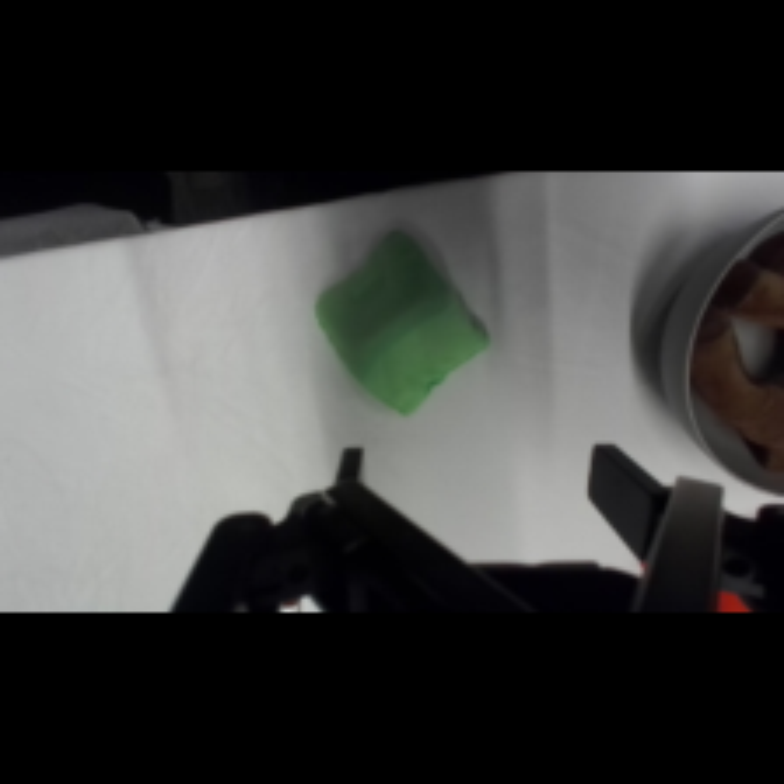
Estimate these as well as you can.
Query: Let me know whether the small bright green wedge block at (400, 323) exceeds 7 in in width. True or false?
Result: False.
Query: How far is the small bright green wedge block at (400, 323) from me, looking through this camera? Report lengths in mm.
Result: ~256 mm.
